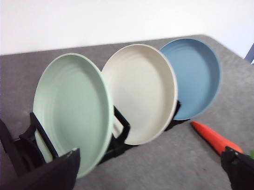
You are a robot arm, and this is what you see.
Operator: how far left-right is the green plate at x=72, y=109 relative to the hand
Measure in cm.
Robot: 14.3 cm to the left.
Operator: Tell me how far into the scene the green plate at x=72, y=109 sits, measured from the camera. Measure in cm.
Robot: 38.0 cm.
